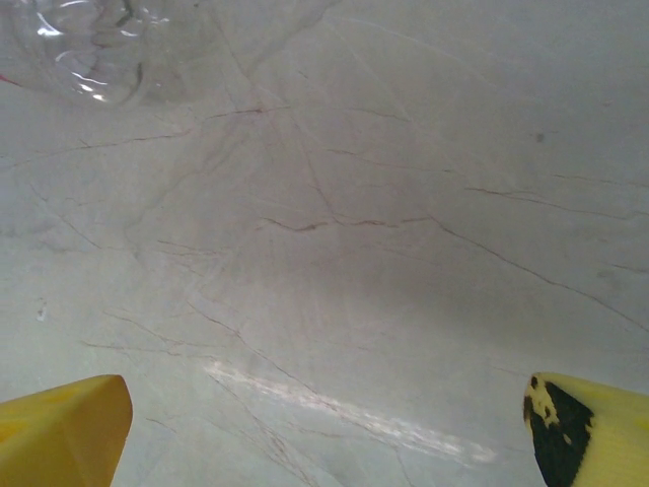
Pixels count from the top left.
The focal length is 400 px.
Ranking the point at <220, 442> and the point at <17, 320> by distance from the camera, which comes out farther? the point at <17, 320>
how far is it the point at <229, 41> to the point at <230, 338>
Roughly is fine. roughly 0.13m
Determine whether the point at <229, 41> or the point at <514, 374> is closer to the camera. the point at <514, 374>
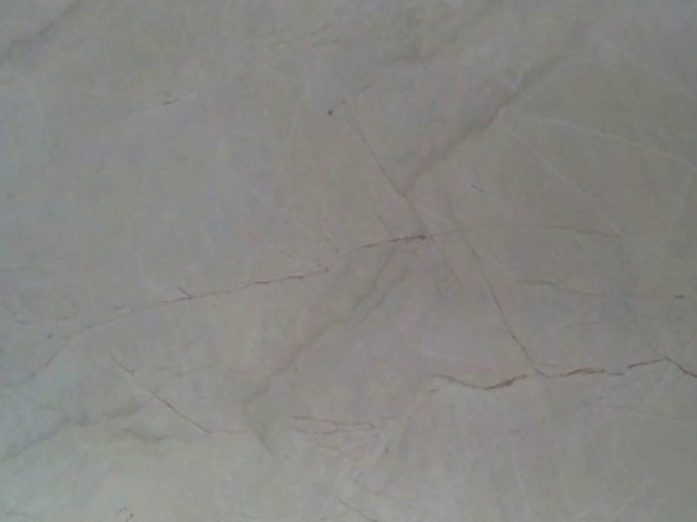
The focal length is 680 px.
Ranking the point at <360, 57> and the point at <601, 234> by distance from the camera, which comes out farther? the point at <360, 57>
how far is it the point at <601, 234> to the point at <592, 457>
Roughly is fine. roughly 0.06m
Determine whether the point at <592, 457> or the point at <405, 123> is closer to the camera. the point at <592, 457>
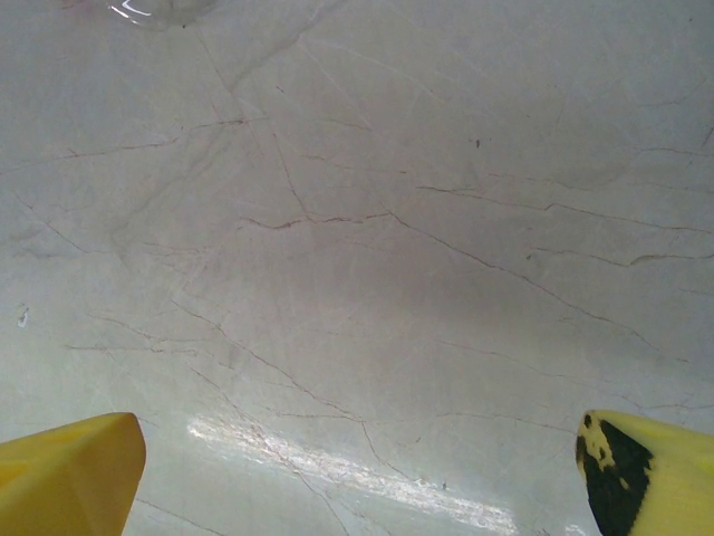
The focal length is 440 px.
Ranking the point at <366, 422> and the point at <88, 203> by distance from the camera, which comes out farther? the point at <88, 203>
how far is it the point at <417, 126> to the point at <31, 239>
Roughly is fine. roughly 0.21m
